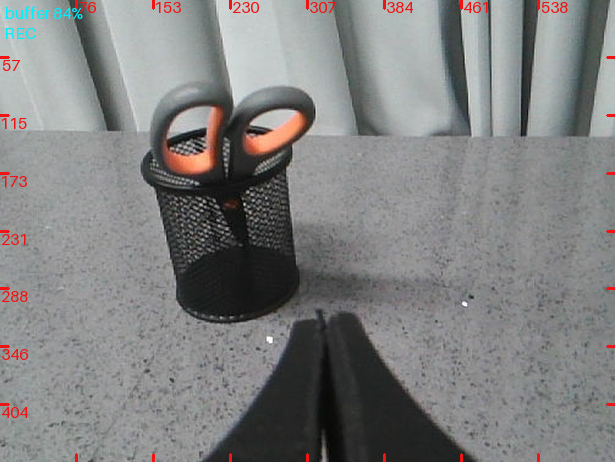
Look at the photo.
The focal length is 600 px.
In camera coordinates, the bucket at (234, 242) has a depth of 35.3 centimetres.
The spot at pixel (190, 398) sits 32.5 centimetres from the camera.
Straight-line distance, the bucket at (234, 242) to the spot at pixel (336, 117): 30.2 centimetres.
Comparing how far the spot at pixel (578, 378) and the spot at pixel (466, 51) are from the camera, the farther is the spot at pixel (466, 51).
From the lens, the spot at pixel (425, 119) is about 62.2 centimetres away.
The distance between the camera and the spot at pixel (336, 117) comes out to 61.8 centimetres.
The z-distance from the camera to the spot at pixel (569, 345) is 33.7 centimetres.
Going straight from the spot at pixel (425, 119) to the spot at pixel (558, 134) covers 13.1 centimetres.
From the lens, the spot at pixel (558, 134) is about 58.6 centimetres away.
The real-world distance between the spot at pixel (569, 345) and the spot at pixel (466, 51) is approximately 32.0 centimetres.
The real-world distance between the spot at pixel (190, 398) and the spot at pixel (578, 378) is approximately 20.4 centimetres.
